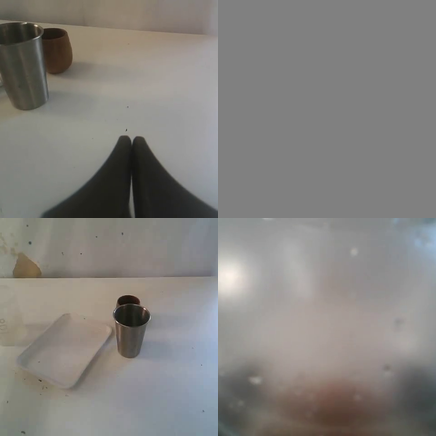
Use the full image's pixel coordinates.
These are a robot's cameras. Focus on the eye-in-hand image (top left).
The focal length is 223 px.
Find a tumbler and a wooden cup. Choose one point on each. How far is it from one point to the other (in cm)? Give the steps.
Tumbler: at (20, 64), depth ≈ 31.1 cm
Wooden cup: at (56, 49), depth ≈ 42.2 cm
Difference in the image plane ≈ 4.9 cm
Depth difference = 42.2 − 31.1 = 11.1 cm
Total distance = √(difference in the image plane² + depth difference²) = √(4.9² + 11.1²) = 12.1 cm
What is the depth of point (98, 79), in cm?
45.1
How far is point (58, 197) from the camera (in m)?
0.247
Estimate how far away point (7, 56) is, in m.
0.296
